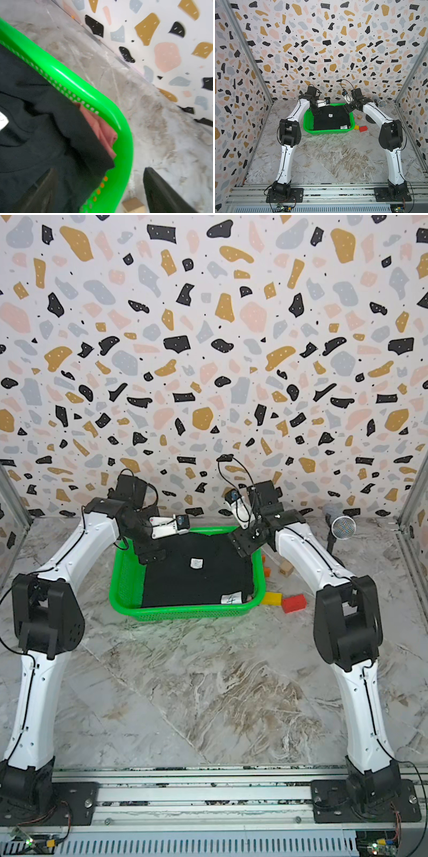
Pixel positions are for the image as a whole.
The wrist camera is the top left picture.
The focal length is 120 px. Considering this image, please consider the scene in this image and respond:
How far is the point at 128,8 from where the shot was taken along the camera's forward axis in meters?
0.216

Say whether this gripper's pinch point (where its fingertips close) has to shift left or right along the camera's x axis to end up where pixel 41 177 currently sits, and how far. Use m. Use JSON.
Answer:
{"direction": "left", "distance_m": 0.040}

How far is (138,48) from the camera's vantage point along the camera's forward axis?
263 millimetres

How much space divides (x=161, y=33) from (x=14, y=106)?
251mm

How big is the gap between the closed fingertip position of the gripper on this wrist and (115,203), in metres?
0.047

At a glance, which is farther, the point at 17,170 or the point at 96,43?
the point at 96,43

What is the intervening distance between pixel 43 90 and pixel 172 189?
0.137 m

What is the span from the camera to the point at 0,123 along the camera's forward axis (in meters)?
0.137

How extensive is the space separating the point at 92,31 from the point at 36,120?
258mm

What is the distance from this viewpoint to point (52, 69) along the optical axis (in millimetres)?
140

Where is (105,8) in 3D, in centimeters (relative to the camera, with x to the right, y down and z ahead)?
(-0.2, -18.3, 23.7)

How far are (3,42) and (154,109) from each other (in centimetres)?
28.1

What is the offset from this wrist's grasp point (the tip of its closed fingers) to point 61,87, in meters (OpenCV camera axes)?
(-0.053, -0.072, 0.051)

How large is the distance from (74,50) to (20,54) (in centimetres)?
13.8

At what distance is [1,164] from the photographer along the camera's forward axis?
135 millimetres

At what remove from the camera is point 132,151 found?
0.137 metres

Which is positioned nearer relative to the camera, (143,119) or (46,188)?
(46,188)

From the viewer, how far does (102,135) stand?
135 mm

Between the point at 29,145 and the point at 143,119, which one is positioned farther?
the point at 143,119

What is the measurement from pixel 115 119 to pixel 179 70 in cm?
18.9

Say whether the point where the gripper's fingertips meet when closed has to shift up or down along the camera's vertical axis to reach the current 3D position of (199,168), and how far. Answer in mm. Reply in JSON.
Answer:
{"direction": "down", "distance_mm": 73}

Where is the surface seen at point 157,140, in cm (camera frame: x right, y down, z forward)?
(10.7, 6.6, 25.6)

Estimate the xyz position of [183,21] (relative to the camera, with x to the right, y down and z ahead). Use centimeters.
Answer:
(11.6, -12.1, 18.7)

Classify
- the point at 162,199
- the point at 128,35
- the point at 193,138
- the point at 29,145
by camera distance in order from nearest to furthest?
1. the point at 162,199
2. the point at 29,145
3. the point at 128,35
4. the point at 193,138

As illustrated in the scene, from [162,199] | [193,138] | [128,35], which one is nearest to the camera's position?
[162,199]

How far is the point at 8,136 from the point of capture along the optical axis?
137mm

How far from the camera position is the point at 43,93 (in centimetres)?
12.8
